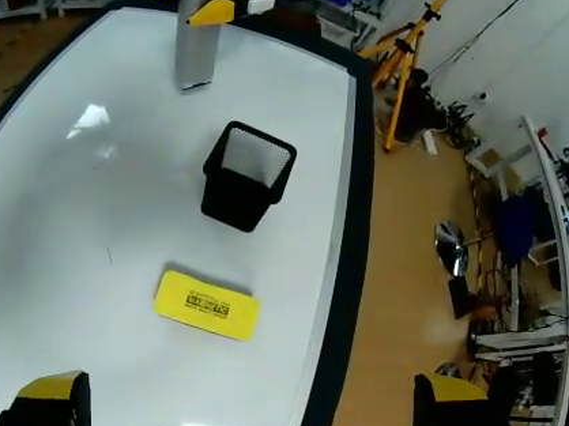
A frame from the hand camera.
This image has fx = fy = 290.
If the camera turned away from the probe by mistake, from which edge of the view would the probe leave, left or right?
left

If this photo were mirrored side-to-side, on which side of centre would the probe be: left or right?
right

